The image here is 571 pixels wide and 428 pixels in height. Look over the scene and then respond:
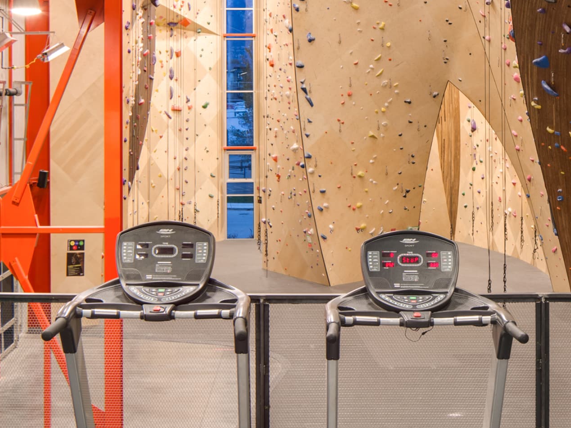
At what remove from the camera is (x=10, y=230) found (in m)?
10.8

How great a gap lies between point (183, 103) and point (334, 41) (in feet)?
29.8

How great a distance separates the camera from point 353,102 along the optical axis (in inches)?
479

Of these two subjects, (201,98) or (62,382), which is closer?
(62,382)

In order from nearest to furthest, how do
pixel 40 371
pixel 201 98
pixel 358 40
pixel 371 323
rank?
1. pixel 371 323
2. pixel 40 371
3. pixel 358 40
4. pixel 201 98

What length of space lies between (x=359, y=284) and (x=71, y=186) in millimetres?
5666

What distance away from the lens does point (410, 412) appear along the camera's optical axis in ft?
17.1

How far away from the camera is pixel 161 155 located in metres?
20.0

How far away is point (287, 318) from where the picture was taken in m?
9.79

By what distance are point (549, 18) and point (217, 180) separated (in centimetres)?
1465

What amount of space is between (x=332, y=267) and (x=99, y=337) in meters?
5.30

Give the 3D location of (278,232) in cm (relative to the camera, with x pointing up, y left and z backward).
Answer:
(-28, 10, -1488)

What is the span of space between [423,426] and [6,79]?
39.1 ft

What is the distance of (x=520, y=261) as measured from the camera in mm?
17083

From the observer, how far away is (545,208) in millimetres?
8503

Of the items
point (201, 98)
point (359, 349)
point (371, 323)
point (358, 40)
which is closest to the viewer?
point (371, 323)

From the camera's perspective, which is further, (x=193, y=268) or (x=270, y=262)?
(x=270, y=262)

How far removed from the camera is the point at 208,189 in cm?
2110

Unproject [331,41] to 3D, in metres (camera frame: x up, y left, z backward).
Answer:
(2.21, -0.58, -11.83)

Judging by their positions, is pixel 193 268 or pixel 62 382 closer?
pixel 193 268

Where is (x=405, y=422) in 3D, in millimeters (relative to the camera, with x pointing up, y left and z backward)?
(-1137, -656, -5133)

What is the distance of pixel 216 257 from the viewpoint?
1919 cm

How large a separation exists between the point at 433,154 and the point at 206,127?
16.9ft
